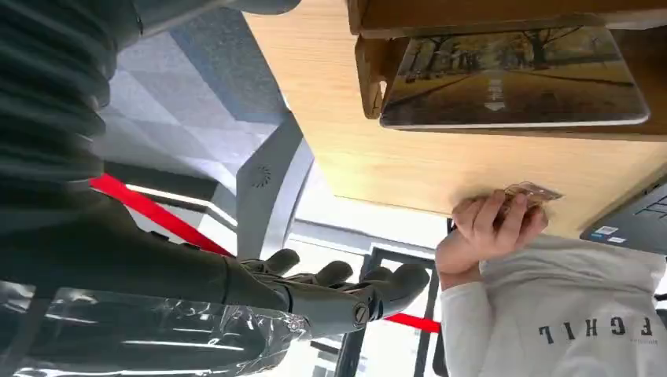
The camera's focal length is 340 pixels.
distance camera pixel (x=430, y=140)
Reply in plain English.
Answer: 0.38 meters, roughly.
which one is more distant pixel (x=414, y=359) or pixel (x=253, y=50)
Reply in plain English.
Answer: That would be pixel (x=414, y=359).
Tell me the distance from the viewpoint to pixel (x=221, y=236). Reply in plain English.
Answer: The camera is 3.48 meters from pixel (x=221, y=236).
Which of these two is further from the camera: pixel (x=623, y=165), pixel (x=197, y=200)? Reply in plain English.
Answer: Pixel (x=197, y=200).
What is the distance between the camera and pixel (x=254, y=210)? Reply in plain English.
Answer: The depth is 1.29 meters.
